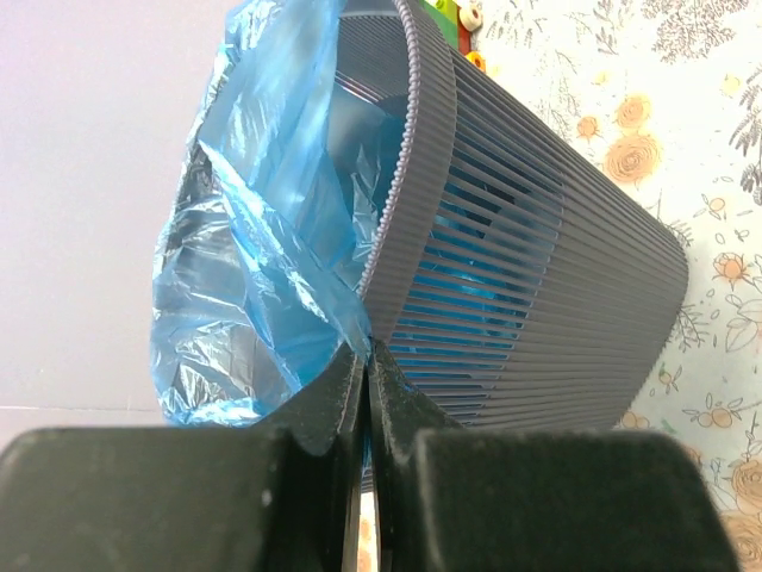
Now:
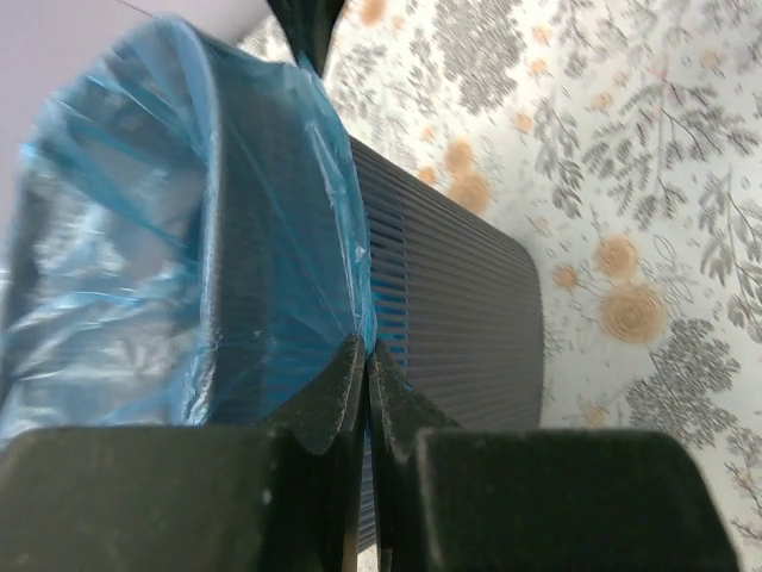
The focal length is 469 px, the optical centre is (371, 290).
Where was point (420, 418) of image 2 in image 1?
on the gripper
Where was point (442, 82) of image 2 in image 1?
[636, 20]
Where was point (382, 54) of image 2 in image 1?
out of view
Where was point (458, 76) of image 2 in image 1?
[659, 16]
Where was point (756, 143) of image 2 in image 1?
out of view
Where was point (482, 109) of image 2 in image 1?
[680, 59]
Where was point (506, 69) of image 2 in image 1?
[726, 15]
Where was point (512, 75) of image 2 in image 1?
[732, 24]
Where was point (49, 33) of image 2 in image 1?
out of view
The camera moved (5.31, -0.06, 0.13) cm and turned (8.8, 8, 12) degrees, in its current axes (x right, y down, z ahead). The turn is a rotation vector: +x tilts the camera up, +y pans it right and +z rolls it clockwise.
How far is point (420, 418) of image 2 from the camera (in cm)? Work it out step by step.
Same point in image 1: it moves with the camera, so can't triangulate
Depth by eye ~ 8.2 cm
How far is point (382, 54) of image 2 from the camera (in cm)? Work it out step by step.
Same point in image 1: out of view, so can't triangulate
Depth by eye ~ 52.2 cm
